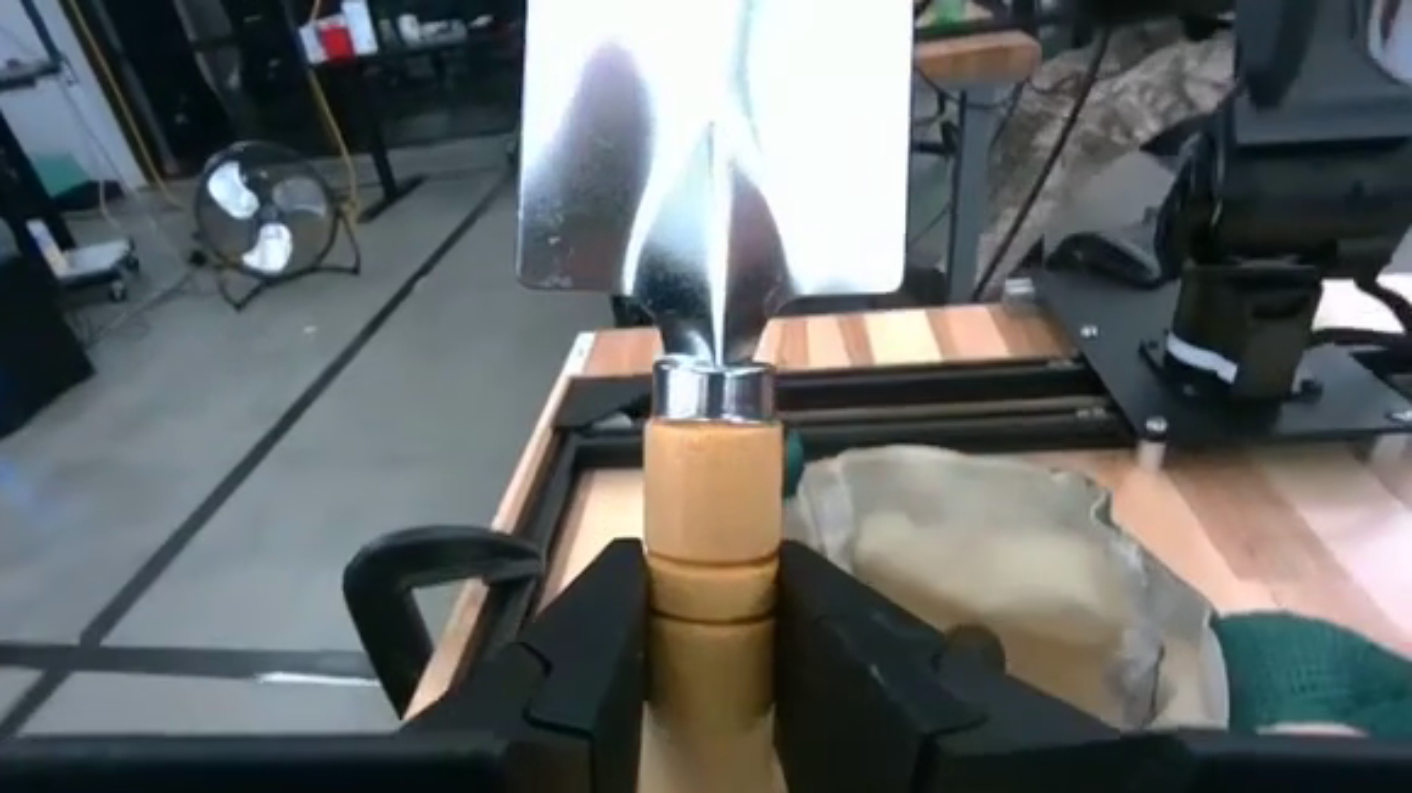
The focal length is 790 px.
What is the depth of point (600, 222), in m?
0.098
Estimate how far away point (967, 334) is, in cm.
55.0
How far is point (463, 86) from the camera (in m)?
4.225
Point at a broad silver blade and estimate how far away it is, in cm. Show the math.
Position in the image: (716, 132)
Endpoints: (521, 173), (903, 182)
Size in pixels = √((903 - 521)² + (182 - 173)²) = 382 px
Actual size ≈ 4.8 cm
Distance = focal length · actual size / size in pixels = 790 · 4.8 / 382 = 9.9 cm
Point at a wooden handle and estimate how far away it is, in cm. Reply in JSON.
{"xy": [712, 460], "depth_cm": 9.6}
